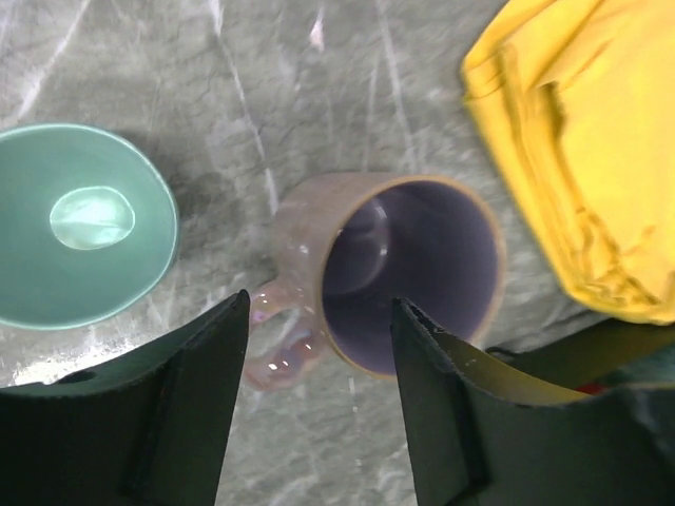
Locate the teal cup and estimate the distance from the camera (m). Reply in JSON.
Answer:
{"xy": [79, 227], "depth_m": 0.224}

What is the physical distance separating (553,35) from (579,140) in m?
0.072

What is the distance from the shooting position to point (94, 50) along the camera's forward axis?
0.702 feet

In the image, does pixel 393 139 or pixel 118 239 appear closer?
pixel 118 239

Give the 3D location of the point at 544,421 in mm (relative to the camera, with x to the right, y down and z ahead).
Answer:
(23, 18, 45)

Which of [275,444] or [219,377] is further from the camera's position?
[275,444]

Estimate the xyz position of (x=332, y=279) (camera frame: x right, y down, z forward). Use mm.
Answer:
(-2, 16, 278)

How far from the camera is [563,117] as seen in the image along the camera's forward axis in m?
0.265

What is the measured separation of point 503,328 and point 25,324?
316 mm

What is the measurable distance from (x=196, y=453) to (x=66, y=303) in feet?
0.434

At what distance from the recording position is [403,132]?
277 millimetres

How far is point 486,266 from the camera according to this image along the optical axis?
0.181 meters

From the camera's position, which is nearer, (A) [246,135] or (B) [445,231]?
(B) [445,231]

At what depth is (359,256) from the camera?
0.921ft

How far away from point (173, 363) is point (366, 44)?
238 millimetres

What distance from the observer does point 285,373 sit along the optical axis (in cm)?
17.7

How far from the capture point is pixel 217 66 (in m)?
0.234

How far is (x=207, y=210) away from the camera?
24.7cm
